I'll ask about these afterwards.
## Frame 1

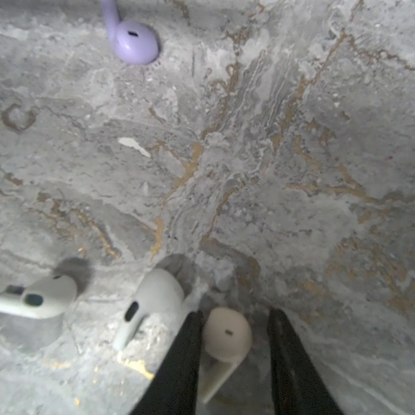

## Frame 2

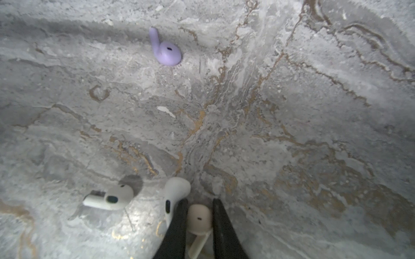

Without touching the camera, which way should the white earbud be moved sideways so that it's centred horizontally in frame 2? right
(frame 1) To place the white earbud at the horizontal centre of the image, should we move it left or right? right
